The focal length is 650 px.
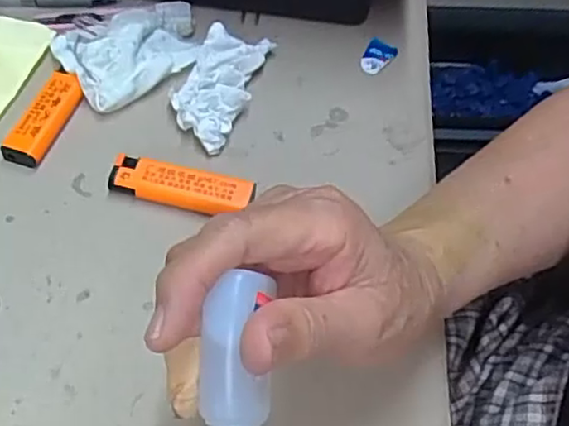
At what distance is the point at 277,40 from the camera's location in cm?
44.3

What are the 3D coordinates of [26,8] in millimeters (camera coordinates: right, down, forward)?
(-183, -146, 443)

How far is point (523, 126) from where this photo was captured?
38.1 centimetres

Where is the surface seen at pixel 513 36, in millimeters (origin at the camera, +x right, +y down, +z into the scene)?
(365, -285, 1119)

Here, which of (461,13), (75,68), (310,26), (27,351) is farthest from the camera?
(461,13)

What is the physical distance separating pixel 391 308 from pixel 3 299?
0.642ft

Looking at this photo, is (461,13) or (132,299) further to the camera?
(461,13)

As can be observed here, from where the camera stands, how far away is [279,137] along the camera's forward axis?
39.8 centimetres

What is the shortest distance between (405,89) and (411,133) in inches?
1.45

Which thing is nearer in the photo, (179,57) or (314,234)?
(314,234)

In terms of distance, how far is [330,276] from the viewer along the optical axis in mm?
236

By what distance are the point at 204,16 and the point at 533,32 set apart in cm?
81.5

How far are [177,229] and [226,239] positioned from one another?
0.15 meters

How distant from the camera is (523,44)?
1.13 m

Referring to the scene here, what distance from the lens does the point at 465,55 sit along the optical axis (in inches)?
43.78

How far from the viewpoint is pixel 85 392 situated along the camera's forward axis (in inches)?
11.64

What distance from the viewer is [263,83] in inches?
16.58

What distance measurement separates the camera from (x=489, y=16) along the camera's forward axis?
109.9 centimetres

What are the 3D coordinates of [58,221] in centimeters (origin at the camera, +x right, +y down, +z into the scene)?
(-12.6, 0.5, 34.9)

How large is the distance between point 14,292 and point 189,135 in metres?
0.14

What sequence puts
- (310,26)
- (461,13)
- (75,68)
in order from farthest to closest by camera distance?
(461,13), (310,26), (75,68)

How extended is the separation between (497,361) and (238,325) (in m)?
0.27
